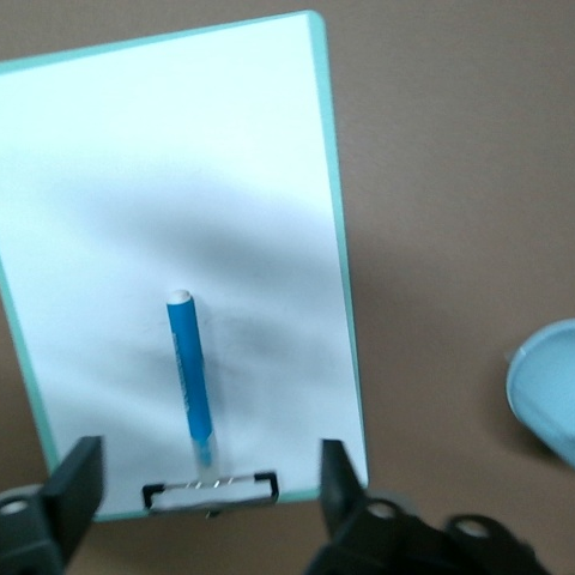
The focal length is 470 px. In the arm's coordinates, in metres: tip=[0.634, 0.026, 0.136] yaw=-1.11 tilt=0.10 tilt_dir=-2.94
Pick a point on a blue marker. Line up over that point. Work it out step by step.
Blue marker: pixel (180, 304)
Going straight down, the gripper lands at: (232, 337)
Gap right in the image ~ -0.031 m
Gap up in the image ~ 0.025 m
Image right, in the arm's axes = (cos(yaw), sin(yaw)) = (cos(-1.11), sin(-1.11)) = (0.445, -0.896)
Image up, in the arm's axes = (-sin(yaw), cos(yaw)) = (0.896, 0.445)
Move = gap right * image right + gap up * image up = -0.031 * (0.445, -0.896) + 0.025 * (0.896, 0.445) = (0.009, 0.039) m
Goal = tip + move = (0.634, 0.026) + (0.009, 0.039) = (0.643, 0.065) m
Length of the move = sqrt(0.009**2 + 0.039**2) = 0.040 m
Already lined up (within 0.02 m)? 0.040 >= 0.02, so no
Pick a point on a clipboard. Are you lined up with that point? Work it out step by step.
Clipboard: pixel (143, 168)
Going straight down, the gripper lands at: (232, 337)
Gap right in the image ~ -0.052 m
Gap up in the image ~ 0.106 m
Image right, in the arm's axes = (cos(yaw), sin(yaw)) = (cos(-1.11), sin(-1.11)) = (0.445, -0.896)
Image up, in the arm's axes = (-sin(yaw), cos(yaw)) = (0.896, 0.445)
Move = gap right * image right + gap up * image up = -0.052 * (0.445, -0.896) + 0.106 * (0.896, 0.445) = (0.072, 0.094) m
Goal = tip + move = (0.634, 0.026) + (0.072, 0.094) = (0.706, 0.120) m
Length of the move = sqrt(0.072**2 + 0.094**2) = 0.118 m
Lined up (within 0.02 m)? 0.118 >= 0.02, so no
